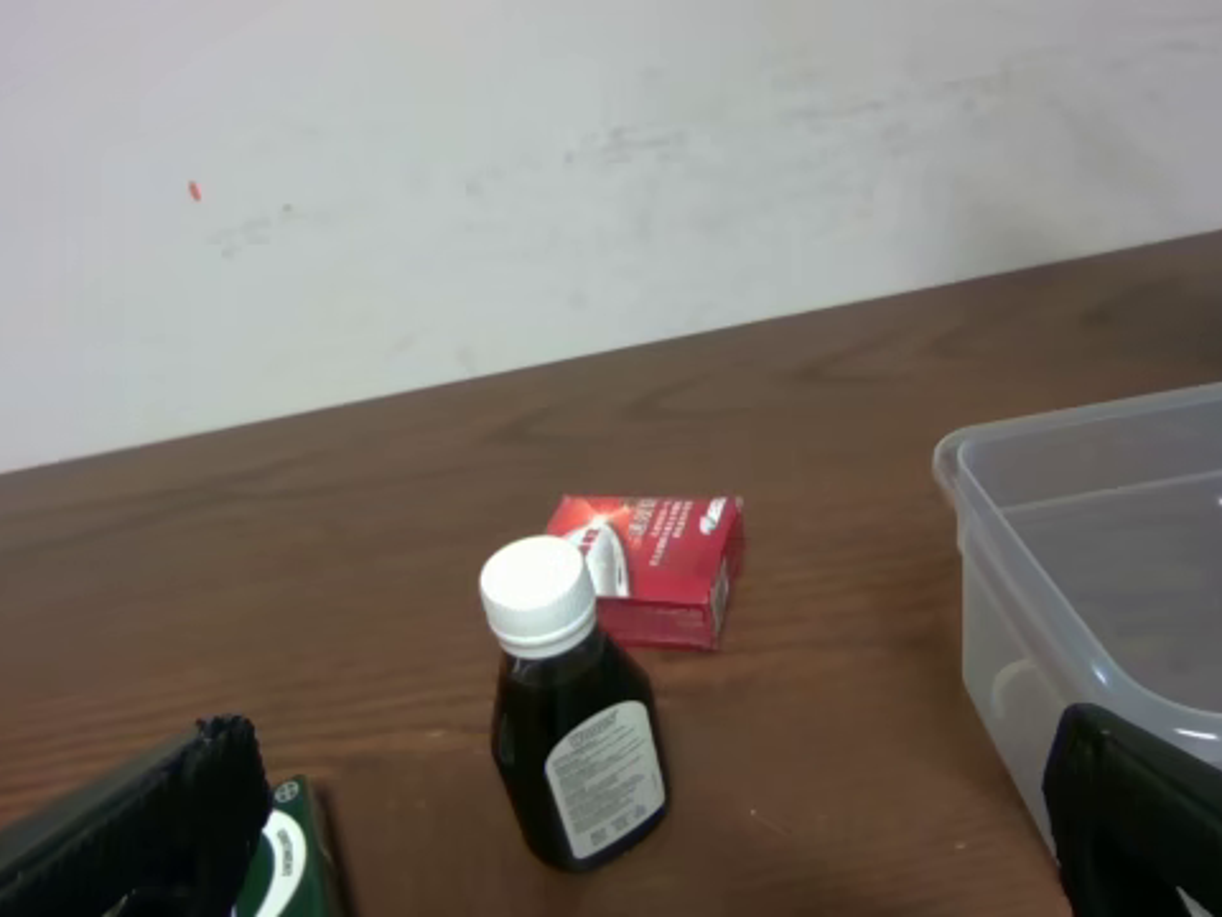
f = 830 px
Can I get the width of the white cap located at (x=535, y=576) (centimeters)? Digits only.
2.9
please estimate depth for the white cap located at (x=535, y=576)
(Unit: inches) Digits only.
8.7
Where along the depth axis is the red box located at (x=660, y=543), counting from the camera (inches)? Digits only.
13.8
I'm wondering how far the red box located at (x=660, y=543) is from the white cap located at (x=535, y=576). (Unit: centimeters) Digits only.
13.4
